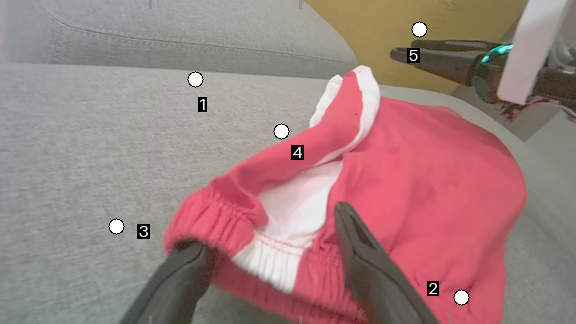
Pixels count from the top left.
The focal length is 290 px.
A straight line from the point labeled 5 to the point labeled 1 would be fifty-two centimetres long.
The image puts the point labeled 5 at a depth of fifty-nine centimetres.
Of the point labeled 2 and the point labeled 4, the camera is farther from the point labeled 4.
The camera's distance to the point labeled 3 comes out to twelve centimetres.
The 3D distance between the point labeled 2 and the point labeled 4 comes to fifteen centimetres.
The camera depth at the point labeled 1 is twenty-four centimetres.
